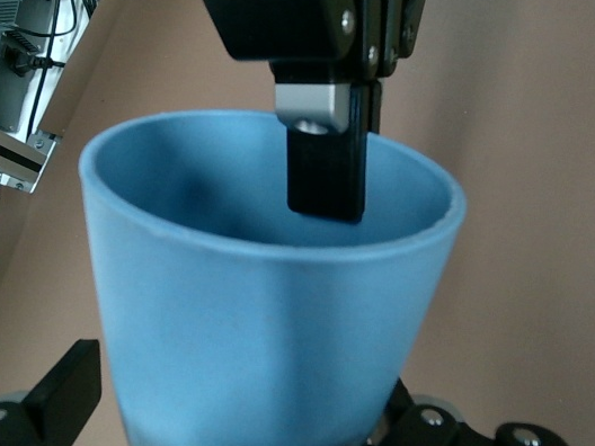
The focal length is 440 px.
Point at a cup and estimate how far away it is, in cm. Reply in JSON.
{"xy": [260, 322], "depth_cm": 8.6}
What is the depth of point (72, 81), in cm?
56.8
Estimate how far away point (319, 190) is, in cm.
14.6
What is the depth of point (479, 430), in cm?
39.6
